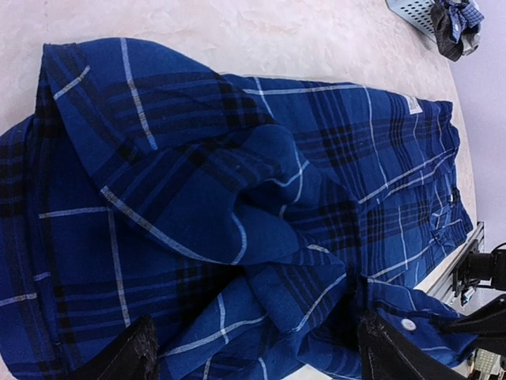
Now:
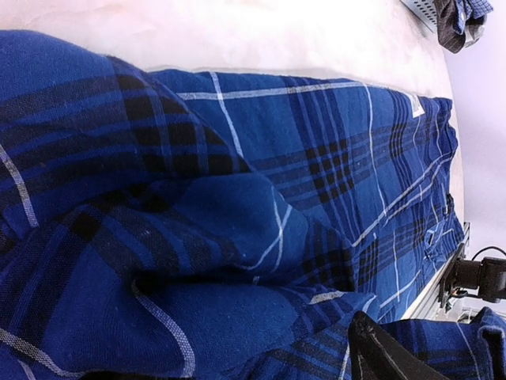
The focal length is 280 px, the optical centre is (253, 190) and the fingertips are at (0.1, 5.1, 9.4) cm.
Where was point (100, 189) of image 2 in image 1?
[199, 136]
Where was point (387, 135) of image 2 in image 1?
[386, 126]
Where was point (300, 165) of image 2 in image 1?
[316, 140]
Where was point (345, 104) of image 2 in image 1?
[348, 100]
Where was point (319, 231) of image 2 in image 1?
[330, 185]
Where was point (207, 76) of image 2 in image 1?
[252, 79]
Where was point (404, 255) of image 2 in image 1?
[410, 229]
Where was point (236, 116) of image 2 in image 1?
[272, 105]
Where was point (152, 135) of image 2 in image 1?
[232, 104]
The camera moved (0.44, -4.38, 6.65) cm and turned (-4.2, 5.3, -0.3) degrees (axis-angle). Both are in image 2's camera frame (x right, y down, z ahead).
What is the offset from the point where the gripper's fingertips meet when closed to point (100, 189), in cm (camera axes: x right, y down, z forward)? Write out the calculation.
In image 1: (199, 136)
Lens distortion: large, but it mostly cancels out here
Without the rotation = (199, 136) rotated by (4.2, -5.3, 0.3) degrees = (171, 112)
Parallax in y = 112 − 189 = -77 px
Pixels from centre = 112 − 190 = -78 px
Depth = (focal length × move down − pixels from centre × move ahead) ÷ parallax = (280 × (-4.38) − (-78) × 6.65) ÷ (-77) = (-1226.4 − (-518.7)) ÷ (-77) = -707.7 ÷ (-77) = 9.2 cm
Right of the camera ≈ -5.6 cm
Down from the camera ≈ 0.0 cm
From the fingertips = (right, down, depth) − fingertips = (-5.6, 0.0, 9.2) − (0.1, 5.1, 9.4) = (-5.7, -5.1, -0.2) cm
Between the fingers? no
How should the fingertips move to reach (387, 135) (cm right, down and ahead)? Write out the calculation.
In image 1: (386, 126)
Lens distortion: too large to triangulate
Depth by eye ≈ 22.6 cm
Right of the camera ≈ 11.9 cm
Down from the camera ≈ -4.9 cm
From the fingertips = (right, down, depth) − fingertips = (11.9, -4.9, 22.6) − (0.1, 5.1, 9.4) = (11.8, -10.0, 13.2) cm
Between the fingers? no
